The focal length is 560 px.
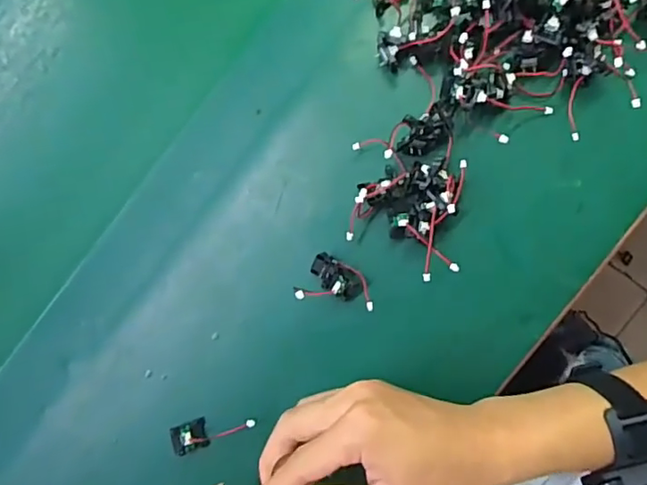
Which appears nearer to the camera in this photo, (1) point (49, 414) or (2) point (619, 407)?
(2) point (619, 407)

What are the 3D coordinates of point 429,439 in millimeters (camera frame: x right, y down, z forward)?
(56, 104, 292)

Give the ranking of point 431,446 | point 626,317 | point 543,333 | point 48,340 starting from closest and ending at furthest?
point 431,446 → point 543,333 → point 48,340 → point 626,317

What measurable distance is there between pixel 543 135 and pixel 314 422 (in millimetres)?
248

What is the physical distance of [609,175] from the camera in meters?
0.38

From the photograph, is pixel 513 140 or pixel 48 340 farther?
pixel 48 340

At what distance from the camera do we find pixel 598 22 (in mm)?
356

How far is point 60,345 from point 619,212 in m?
0.43

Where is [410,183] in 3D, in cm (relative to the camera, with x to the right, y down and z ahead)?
(6.0, -4.1, 38.5)

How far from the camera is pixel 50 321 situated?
457mm

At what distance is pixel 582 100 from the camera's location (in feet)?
1.26

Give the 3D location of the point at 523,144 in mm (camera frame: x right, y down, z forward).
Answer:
(142, -69, 389)

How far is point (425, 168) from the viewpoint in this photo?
1.238 feet

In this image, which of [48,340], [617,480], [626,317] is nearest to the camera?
[617,480]

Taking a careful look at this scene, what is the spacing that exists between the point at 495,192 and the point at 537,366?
201 mm

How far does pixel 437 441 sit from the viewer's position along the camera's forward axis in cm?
29.2

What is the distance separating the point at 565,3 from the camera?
34.5 cm

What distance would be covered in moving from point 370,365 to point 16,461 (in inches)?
11.86

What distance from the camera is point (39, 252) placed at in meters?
0.84

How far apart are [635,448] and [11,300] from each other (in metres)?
0.83

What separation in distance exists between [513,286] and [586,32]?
0.578 ft

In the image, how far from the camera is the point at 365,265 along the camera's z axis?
0.40m

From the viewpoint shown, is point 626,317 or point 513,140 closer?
point 513,140
